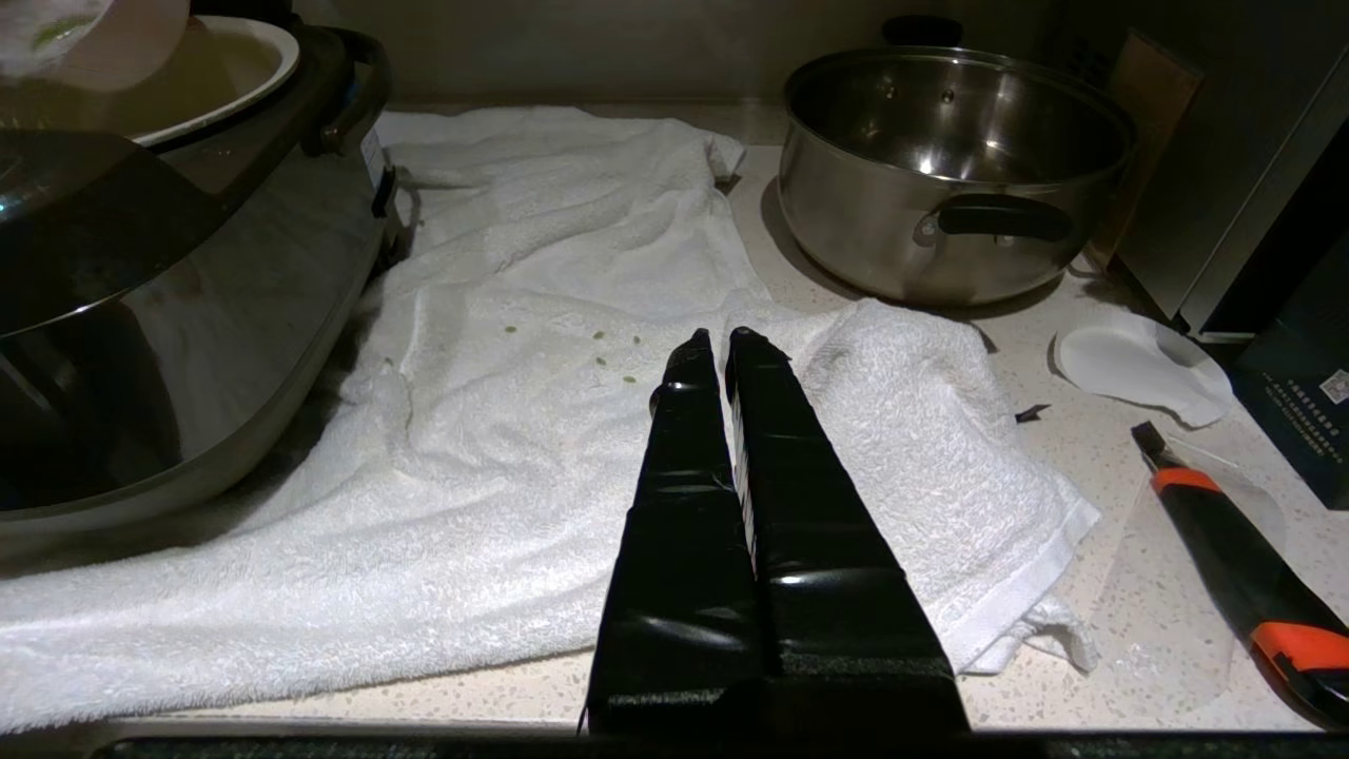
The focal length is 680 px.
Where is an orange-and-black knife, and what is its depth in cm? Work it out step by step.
Location: (1244, 560)
Endpoints: (1214, 604), (1275, 548)
Apparent size = sqrt((1275 - 1214)^2 + (604 - 548)^2) = 83 px
Real size ≈ 4.1 cm
Distance from the camera = focal length * real size / apparent size = 680 * 4.1 / 83 = 33.6 cm
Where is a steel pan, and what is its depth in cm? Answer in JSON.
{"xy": [949, 158], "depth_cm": 58.6}
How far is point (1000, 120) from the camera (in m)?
0.57
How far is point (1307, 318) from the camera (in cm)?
39.2
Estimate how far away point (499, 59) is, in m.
0.68
